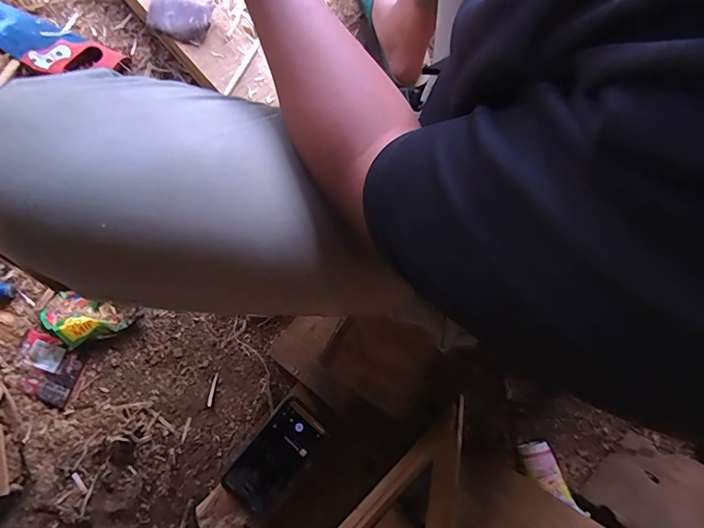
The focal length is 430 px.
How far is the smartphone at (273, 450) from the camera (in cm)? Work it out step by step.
Opposite edges: (311, 411), (239, 501)
True size across the view ≈ 15.5 cm
Size in pixels = √((311 − 239)² + (501 − 411)²) = 115 px
Depth = focal length × true size ÷ size in pixels = 430 × 15.5 ÷ 115 = 58.0 cm
